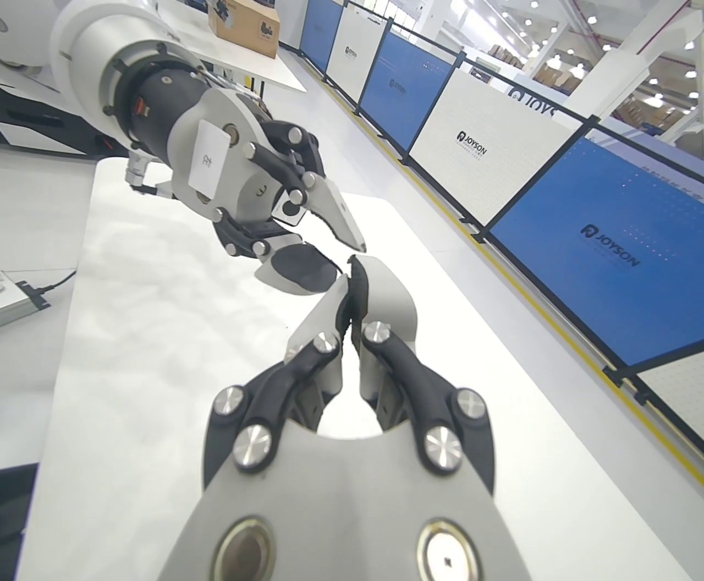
> How much distance separates the camera from the point at (622, 29) in cm? Just the number.
260.6
> Work out how far the point at (474, 414) is from the camera's viewpoint. Use cm. Just the number.
6.6
> How do the point at (645, 306) and the point at (153, 410) compare, which is closer to the camera?
point at (153, 410)
